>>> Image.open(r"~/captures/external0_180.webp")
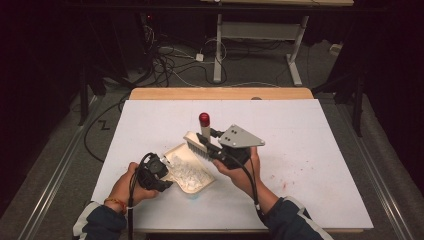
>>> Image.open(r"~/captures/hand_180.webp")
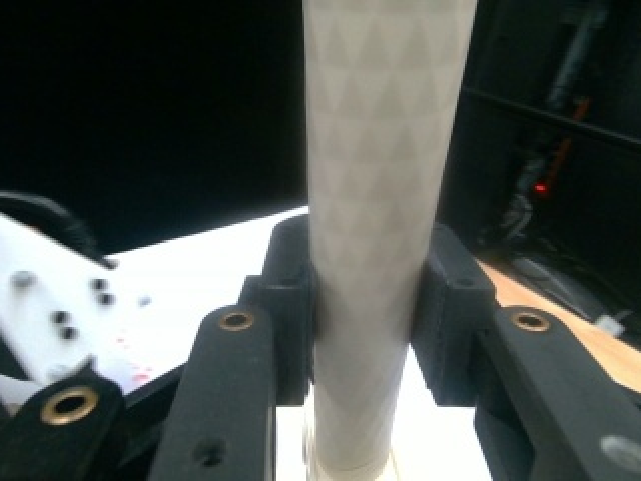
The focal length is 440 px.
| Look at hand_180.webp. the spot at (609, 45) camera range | 1.57 m |
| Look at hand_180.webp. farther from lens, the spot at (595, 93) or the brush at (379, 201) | The spot at (595, 93) |
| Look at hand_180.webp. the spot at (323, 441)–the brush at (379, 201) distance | 0.08 m |
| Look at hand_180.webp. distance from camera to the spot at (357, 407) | 0.10 m |
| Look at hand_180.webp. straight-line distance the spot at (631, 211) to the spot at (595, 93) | 0.48 m |
